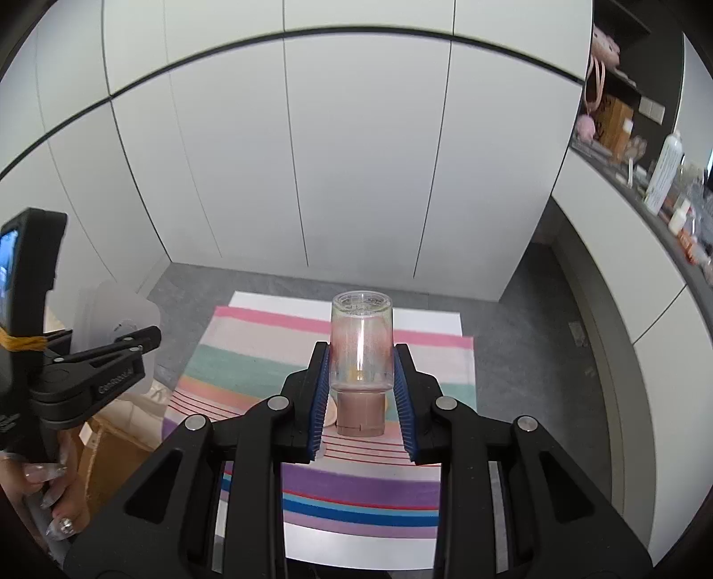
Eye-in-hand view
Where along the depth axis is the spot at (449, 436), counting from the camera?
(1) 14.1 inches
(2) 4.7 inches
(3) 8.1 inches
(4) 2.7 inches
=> (4) 2.7 inches
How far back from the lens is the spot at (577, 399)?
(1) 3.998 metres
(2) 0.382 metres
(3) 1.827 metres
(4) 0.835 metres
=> (4) 0.835 metres
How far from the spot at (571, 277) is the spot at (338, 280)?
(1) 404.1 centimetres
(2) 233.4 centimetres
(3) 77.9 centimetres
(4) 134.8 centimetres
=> (4) 134.8 centimetres
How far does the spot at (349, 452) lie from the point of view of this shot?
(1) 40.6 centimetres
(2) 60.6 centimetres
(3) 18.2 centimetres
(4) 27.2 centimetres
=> (1) 40.6 centimetres
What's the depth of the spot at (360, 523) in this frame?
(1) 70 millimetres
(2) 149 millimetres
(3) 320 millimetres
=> (3) 320 millimetres
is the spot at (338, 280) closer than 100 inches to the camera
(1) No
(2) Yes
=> (2) Yes
